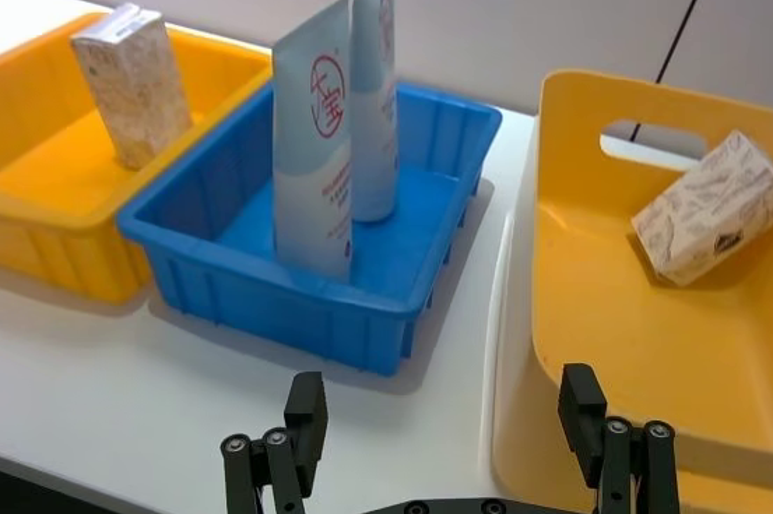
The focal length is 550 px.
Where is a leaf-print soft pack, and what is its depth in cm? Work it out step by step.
Location: (716, 206)
Edges: (681, 178), (739, 248)
Apparent size = √((739 − 681)² + (248 − 178)²) = 91 px
True size ≈ 6.8 cm
Depth = focal length × true size / apparent size = 550 × 6.8 / 91 = 41.1 cm
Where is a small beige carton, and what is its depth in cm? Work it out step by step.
Location: (130, 87)
Edges: (96, 102), (178, 66)
Apparent size = √((178 − 96)² + (102 − 66)²) = 90 px
True size ≈ 6.7 cm
Depth = focal length × true size / apparent size = 550 × 6.7 / 90 = 40.9 cm
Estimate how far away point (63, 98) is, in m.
0.45
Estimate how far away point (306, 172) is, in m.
0.27
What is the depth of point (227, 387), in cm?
32.0
